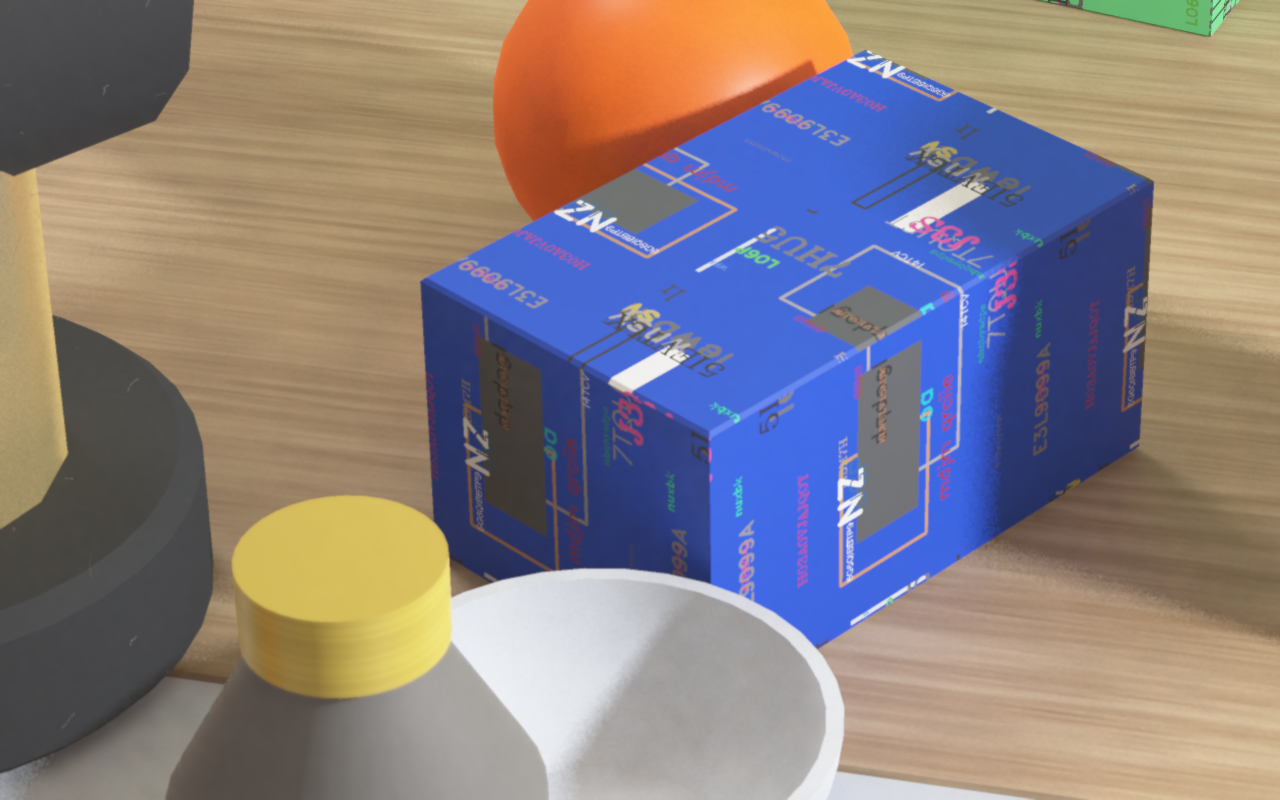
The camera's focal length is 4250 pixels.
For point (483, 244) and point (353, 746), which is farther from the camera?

point (483, 244)

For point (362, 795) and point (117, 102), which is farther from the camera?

point (117, 102)

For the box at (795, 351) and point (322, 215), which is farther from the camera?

point (322, 215)

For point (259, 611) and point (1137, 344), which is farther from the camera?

point (1137, 344)

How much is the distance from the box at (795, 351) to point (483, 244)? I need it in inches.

6.5

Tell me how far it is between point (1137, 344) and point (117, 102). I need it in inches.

8.4

